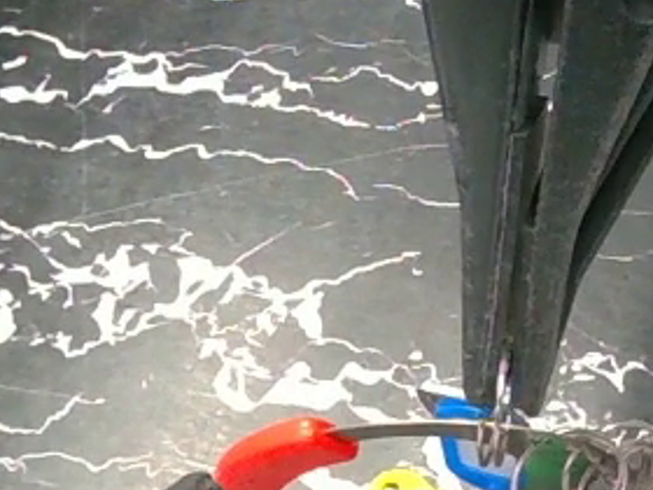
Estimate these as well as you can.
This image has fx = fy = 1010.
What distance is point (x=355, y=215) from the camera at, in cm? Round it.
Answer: That's 40 cm.
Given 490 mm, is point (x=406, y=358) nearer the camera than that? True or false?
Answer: True.
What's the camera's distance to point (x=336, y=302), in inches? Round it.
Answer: The depth is 15 in.
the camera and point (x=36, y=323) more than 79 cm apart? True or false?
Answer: False.
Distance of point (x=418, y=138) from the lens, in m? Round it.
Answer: Looks like 0.41 m.
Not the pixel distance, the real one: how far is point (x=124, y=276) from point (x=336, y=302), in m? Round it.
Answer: Around 0.09 m, point to point.
